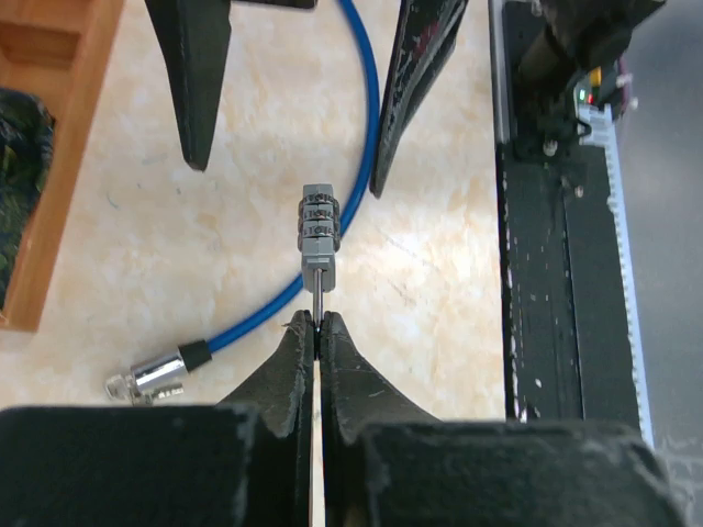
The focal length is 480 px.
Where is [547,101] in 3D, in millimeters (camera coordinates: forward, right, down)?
(502, 201, -167)

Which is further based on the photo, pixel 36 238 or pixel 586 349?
pixel 586 349

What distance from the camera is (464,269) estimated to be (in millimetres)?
454

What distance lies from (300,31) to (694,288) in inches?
18.68

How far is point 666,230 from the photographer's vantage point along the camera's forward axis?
0.501m

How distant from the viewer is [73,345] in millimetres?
371

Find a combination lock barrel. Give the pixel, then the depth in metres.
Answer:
(319, 231), 0.149 metres

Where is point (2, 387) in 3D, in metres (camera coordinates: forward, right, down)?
(0.353, -0.276, 0.098)

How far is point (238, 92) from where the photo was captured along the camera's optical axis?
0.459 meters

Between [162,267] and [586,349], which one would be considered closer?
[162,267]

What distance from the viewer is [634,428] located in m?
0.436

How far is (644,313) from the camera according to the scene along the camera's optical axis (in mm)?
471

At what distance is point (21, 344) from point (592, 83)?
616 mm

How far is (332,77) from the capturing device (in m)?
0.483

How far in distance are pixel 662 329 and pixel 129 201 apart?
1.682ft

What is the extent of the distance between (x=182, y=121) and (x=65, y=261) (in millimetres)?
284

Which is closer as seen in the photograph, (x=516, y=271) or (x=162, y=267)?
(x=162, y=267)

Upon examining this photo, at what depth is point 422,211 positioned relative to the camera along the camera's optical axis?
0.462 metres
